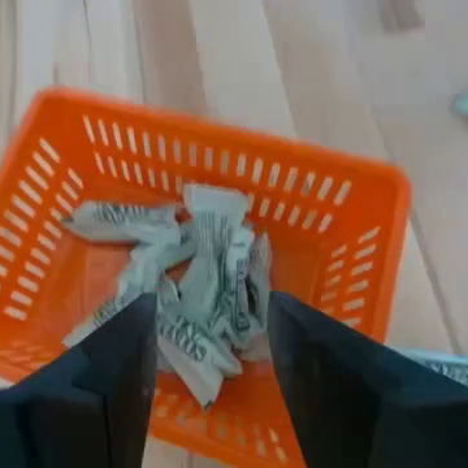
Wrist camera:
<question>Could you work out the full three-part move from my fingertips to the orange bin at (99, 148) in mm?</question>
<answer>left by 48 mm, up by 27 mm, forward by 103 mm</answer>
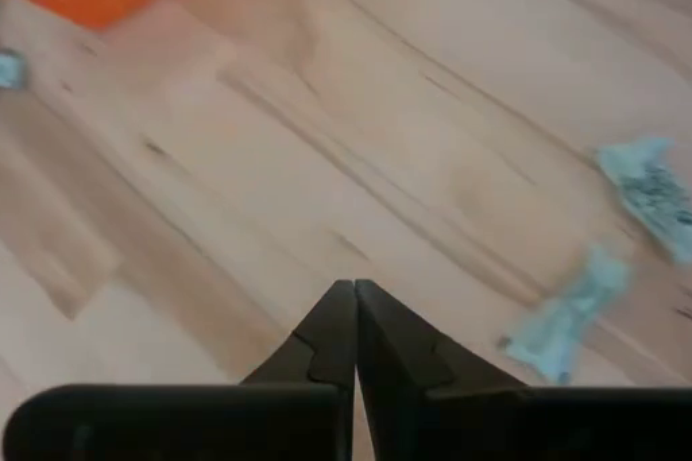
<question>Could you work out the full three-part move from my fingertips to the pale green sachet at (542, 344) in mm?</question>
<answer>right by 84 mm, down by 54 mm, forward by 54 mm</answer>
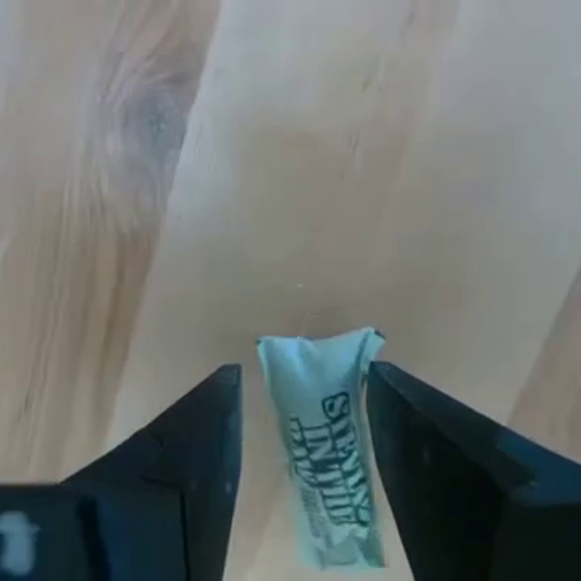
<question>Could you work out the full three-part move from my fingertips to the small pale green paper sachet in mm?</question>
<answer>right by 1 mm, up by 2 mm, forward by 3 mm</answer>
